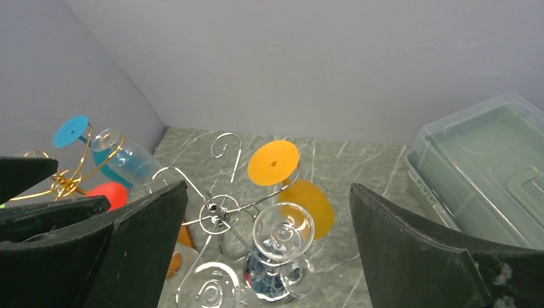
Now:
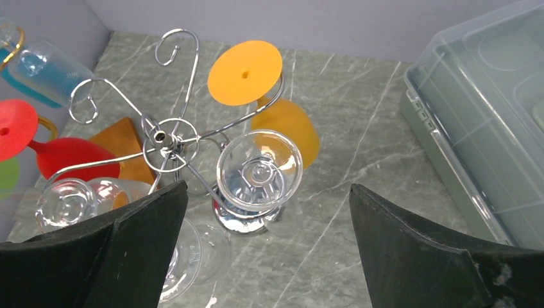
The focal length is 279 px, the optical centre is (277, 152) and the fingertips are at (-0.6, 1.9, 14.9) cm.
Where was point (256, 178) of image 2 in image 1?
[281, 236]
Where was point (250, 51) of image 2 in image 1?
[277, 148]
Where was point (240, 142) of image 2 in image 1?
[269, 210]
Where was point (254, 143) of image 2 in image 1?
[280, 212]
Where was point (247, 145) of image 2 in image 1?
[275, 213]
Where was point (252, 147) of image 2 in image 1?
[278, 216]
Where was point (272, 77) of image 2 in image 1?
[291, 166]
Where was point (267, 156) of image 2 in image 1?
[289, 222]
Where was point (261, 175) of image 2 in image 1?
[284, 235]
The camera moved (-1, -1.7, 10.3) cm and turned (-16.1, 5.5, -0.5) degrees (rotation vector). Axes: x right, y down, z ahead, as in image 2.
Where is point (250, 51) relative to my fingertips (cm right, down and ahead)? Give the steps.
In image 1: (277, 148)
Lens distortion: small, but the shift is too small to rely on once the turn is undone
Estimated depth ≈ 27.3 cm
Right of the camera = (x − centre x) × depth / focal length = (250 − 277) × 27.3 / 279 = -2.6 cm
Down from the camera = (y − centre y) × depth / focal length = (51 − 152) × 27.3 / 279 = -9.9 cm
Offset = (right, down, depth) − fingertips = (-2.6, -9.9, 27.3) − (-0.6, 1.9, 14.9) = (-2.0, -11.8, 12.4) cm
Between the fingers? no
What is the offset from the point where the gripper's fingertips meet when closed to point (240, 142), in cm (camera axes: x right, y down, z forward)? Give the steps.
In image 1: (269, 210)
Lens distortion: small, but the shift is too small to rely on once the turn is undone
Estimated depth ≈ 23.5 cm
Right of the camera = (x − centre x) × depth / focal length = (240 − 277) × 23.5 / 279 = -3.1 cm
Down from the camera = (y − centre y) × depth / focal length = (142 − 152) × 23.5 / 279 = -0.8 cm
Offset = (right, down, depth) − fingertips = (-3.1, -0.8, 23.5) − (-0.6, 1.9, 14.9) = (-2.5, -2.7, 8.6) cm
Between the fingers? no
